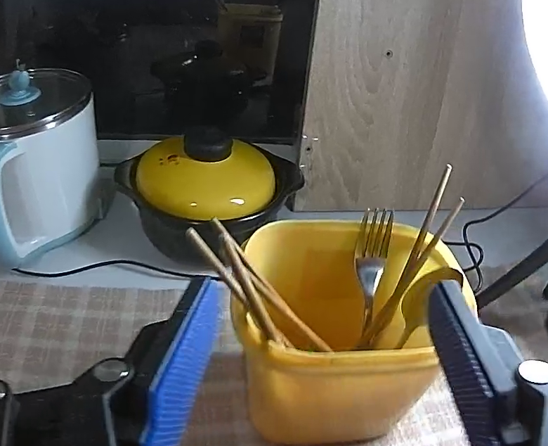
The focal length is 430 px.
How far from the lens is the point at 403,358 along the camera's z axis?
0.209 metres

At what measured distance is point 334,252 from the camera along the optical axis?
0.302m

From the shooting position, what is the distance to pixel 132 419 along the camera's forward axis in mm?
70

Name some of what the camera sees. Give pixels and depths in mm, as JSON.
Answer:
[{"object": "yellow container", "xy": [334, 394], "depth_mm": 232}]

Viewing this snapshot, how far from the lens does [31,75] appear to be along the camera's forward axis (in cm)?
43.4

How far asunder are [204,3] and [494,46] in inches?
14.49

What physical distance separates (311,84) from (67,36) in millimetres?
328

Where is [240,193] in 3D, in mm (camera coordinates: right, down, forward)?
(-31, -28, 407)

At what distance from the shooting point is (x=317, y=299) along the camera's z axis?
319 millimetres

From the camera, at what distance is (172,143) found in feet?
1.428

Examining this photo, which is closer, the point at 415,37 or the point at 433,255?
the point at 433,255

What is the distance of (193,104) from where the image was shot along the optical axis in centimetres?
57.0

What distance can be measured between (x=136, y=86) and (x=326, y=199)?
29.3cm

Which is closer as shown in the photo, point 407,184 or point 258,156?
point 258,156

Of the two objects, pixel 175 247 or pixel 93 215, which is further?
pixel 93 215

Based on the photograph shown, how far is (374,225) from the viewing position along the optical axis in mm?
292

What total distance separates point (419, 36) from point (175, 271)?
1.210ft

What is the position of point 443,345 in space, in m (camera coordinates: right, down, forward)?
(0.040, 0.031, 0.097)
